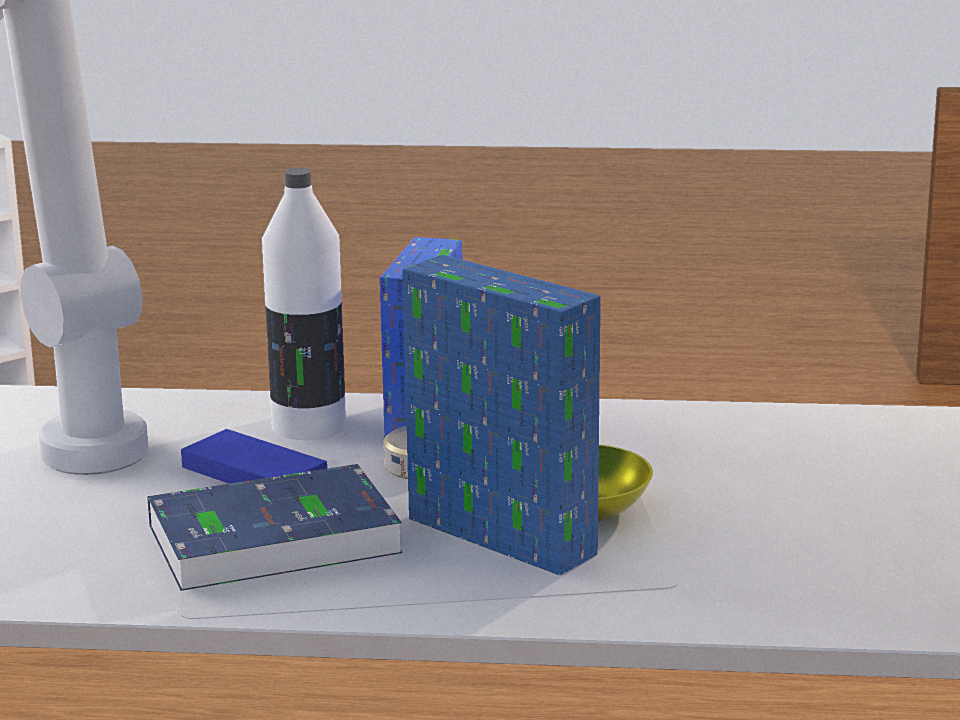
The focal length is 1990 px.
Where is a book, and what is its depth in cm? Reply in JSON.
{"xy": [272, 526], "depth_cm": 201.8}
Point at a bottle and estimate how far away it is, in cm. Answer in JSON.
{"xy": [304, 315], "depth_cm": 225.9}
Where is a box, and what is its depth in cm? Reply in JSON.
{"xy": [503, 410], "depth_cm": 197.1}
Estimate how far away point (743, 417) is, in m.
2.36
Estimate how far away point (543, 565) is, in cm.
199.5
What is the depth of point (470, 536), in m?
2.05
